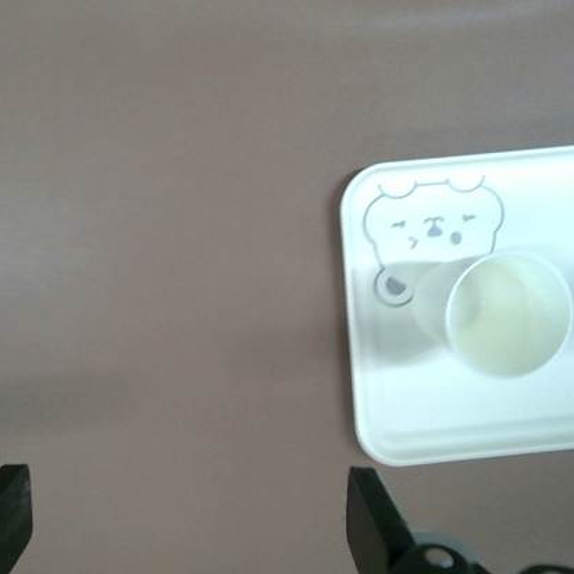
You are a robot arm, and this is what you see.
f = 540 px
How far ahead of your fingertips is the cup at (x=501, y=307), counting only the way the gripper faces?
Roughly 9.1 inches
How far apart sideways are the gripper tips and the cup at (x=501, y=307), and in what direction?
Right 8.4 inches
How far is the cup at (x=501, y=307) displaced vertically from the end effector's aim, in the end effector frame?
Up 1.2 inches
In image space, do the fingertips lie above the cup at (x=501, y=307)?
No
